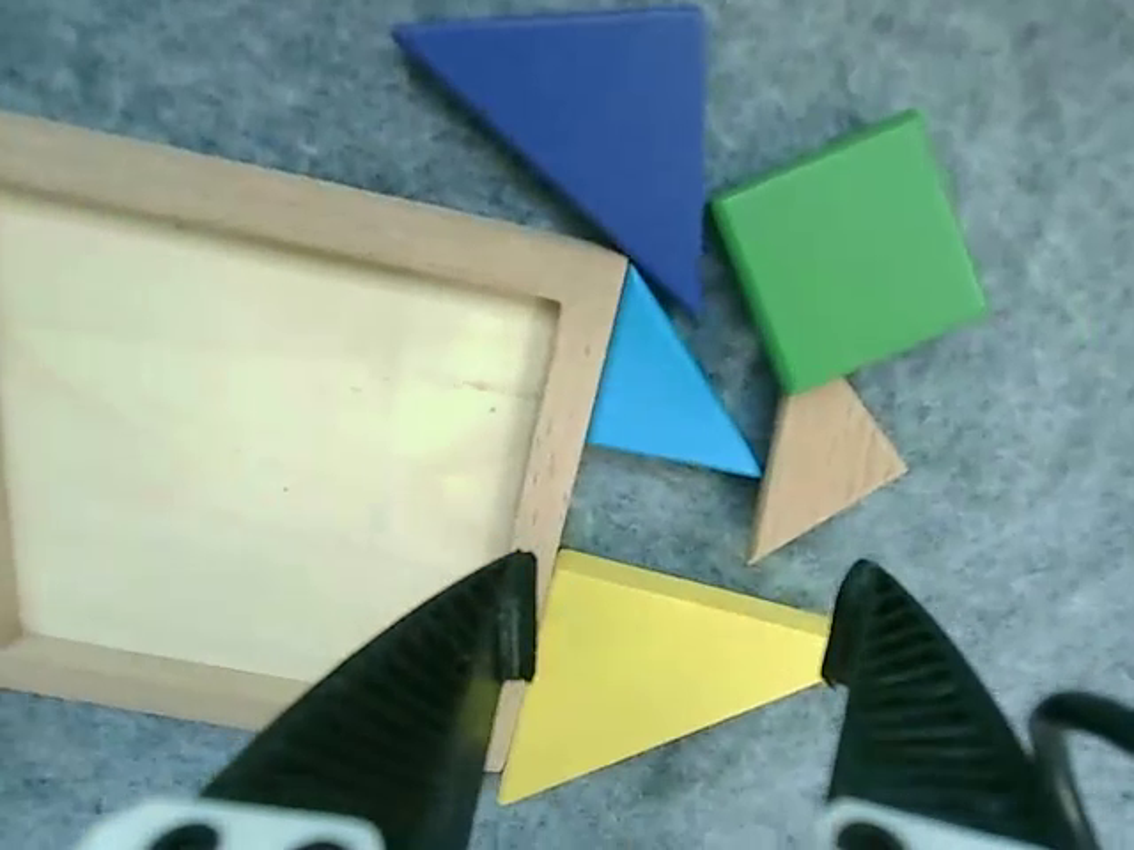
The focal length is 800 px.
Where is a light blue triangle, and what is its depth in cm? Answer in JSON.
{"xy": [651, 395], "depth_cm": 14.2}
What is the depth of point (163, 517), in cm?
16.2
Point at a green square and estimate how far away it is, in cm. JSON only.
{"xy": [846, 248], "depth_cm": 12.8}
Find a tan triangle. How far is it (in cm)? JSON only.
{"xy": [821, 464], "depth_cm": 14.4}
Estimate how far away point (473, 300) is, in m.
0.138
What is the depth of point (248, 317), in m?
0.143
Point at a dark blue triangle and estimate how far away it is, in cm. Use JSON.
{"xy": [592, 123], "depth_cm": 12.3}
